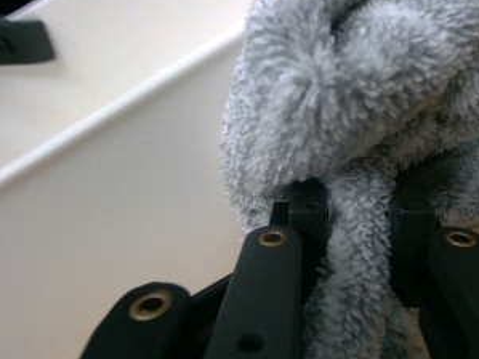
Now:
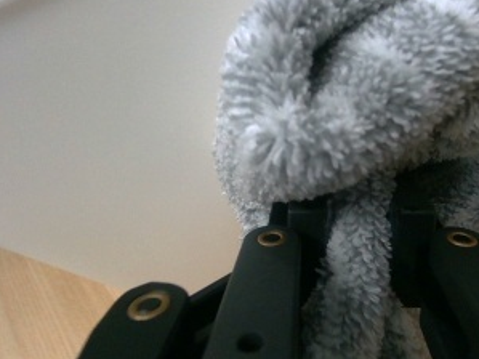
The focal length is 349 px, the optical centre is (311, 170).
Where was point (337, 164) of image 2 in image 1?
moved
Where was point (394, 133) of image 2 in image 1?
moved
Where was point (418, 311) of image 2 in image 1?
on the gripper
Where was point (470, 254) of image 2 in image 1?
on the gripper
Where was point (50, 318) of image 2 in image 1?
out of view
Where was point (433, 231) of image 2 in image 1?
on the gripper
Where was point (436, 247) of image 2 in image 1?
on the gripper
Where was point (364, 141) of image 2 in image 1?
moved
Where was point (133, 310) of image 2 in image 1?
on the gripper
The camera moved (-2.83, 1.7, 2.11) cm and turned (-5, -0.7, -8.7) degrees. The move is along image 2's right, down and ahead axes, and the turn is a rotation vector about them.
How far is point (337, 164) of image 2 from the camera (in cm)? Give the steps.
In image 1: it moved, so can't triangulate
Depth by eye ≈ 7.5 cm
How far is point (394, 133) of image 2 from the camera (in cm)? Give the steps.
In image 1: it moved, so can't triangulate
Depth by eye ≈ 7.5 cm
